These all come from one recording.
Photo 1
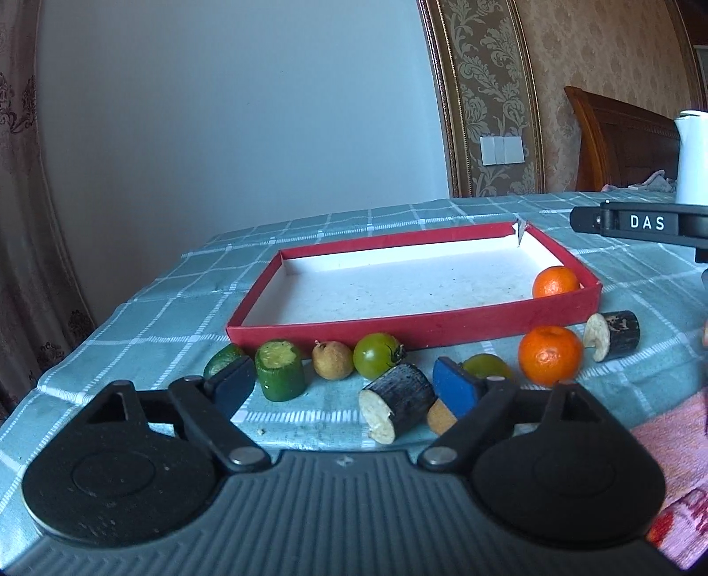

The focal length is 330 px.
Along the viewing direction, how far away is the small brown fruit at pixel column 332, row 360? 0.219 meters
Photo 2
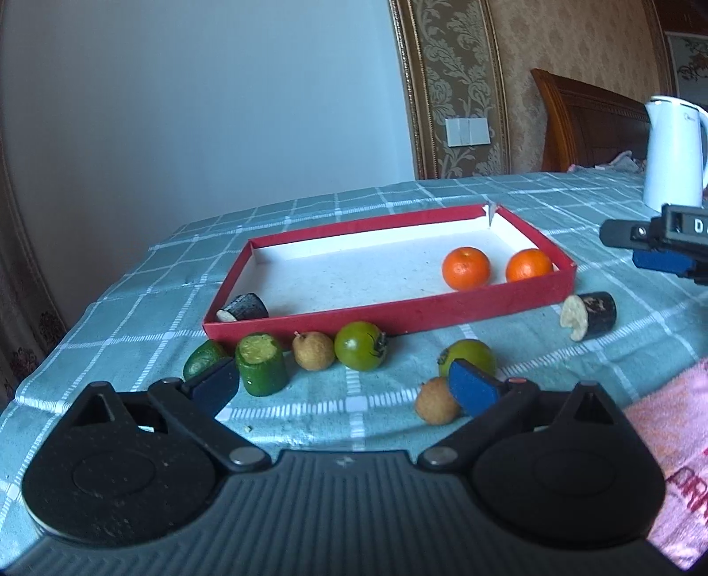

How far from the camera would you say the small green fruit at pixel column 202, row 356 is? 0.216 meters
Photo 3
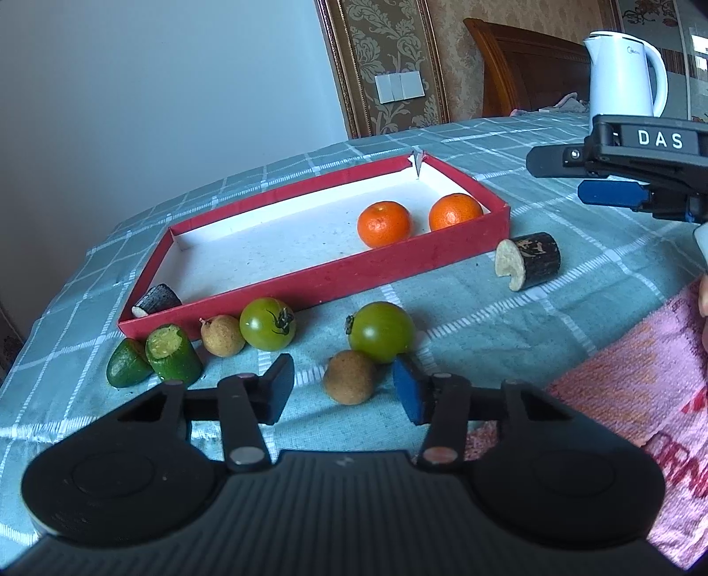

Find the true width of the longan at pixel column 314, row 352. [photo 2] 0.028 meters
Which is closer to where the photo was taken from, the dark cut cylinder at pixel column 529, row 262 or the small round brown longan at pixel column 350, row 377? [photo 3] the small round brown longan
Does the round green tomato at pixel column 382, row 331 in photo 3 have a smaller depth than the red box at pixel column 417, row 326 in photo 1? yes
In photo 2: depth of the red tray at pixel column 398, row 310 0.231 meters
